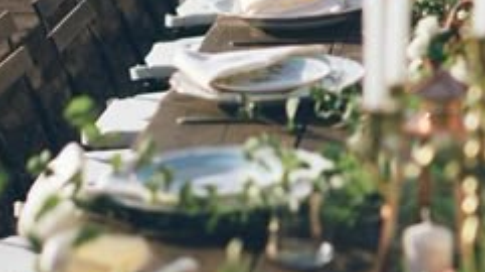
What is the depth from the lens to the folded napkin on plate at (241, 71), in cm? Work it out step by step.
Opposite edges: (170, 78), (330, 67)
True size across the view ≈ 38.6 cm
Size in pixels = √((330 − 170)² + (78 − 67)²) = 160 px
Focal length ≈ 1730 px
Distance from the camera = focal length × true size ÷ size in pixels = 1730 × 38.6 ÷ 160 = 417.4 cm
